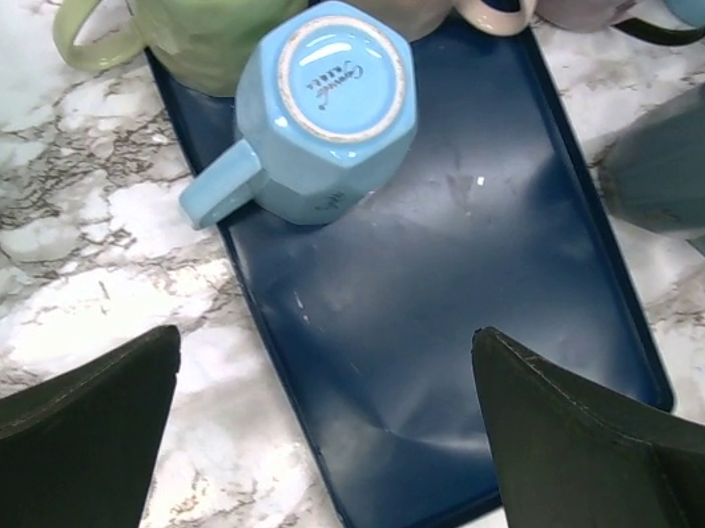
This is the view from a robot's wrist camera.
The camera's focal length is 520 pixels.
please estimate depth for the dark blue tray located at <430, 329>
Tell me briefly. Answer: Its depth is about 0.307 metres.
Of point <434, 96> and the green mug located at <204, 3>, which lies nearer to the camera? Answer in a sentence. Answer: The green mug located at <204, 3> is closer to the camera.
Using depth, how far is the light blue mug located at <323, 109> from the dark blue tray located at <430, 329>? Tell me briefly. Answer: Roughly 0.161 metres.
Tell me the distance between the camera and the light blue mug located at <323, 109>. Tell me briefly. Answer: I'd estimate 0.190 metres.
The green mug located at <204, 3> from point <256, 448>, distance? Tell me briefly. Answer: Somewhere around 0.224 metres.
